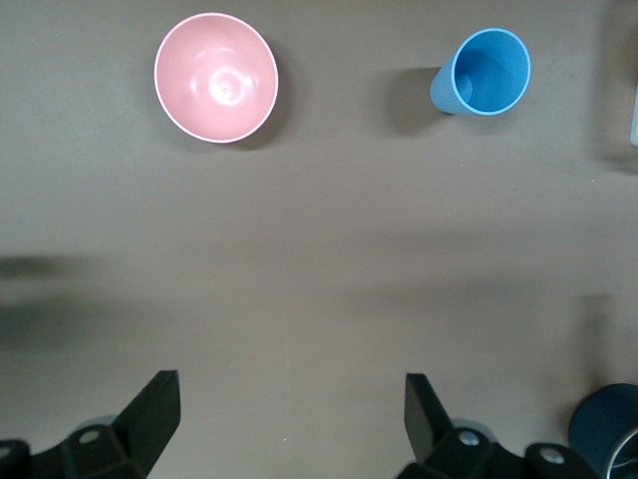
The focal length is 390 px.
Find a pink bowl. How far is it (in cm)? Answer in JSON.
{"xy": [215, 67], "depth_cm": 45.9}
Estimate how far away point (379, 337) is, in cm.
55.9
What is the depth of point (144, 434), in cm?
12.0
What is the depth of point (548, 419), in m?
0.606
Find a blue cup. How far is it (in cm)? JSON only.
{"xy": [483, 80], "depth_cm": 46.7}
